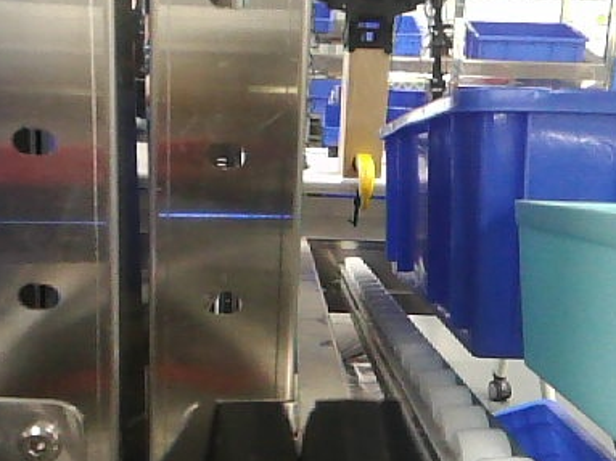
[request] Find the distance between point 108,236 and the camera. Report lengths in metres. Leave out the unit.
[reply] 0.240
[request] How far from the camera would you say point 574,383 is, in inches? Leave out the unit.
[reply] 16.0
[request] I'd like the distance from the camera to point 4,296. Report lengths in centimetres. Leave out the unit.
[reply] 24.8
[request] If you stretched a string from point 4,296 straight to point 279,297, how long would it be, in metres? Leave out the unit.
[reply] 0.088
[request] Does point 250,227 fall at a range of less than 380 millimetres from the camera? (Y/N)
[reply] Y
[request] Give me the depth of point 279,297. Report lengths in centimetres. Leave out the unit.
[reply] 26.8
